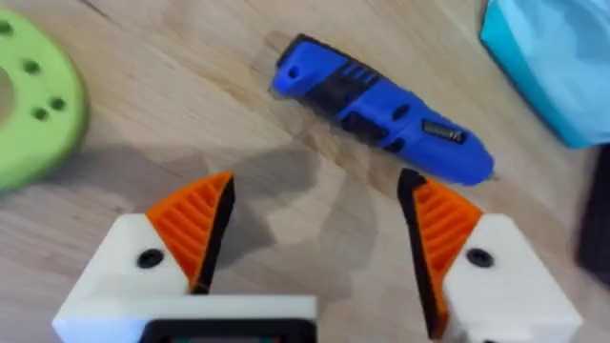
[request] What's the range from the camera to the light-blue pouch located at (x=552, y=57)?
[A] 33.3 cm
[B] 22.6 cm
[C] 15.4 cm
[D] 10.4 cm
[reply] [A]
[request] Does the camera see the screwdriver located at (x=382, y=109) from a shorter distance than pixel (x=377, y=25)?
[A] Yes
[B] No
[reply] [A]
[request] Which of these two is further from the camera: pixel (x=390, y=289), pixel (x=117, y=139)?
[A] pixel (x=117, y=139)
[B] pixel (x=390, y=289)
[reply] [B]
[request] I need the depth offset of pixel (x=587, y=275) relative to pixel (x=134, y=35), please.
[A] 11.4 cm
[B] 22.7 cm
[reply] [B]
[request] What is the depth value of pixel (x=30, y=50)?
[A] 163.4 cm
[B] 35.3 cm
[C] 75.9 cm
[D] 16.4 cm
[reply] [D]
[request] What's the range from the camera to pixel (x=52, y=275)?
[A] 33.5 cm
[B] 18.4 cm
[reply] [B]
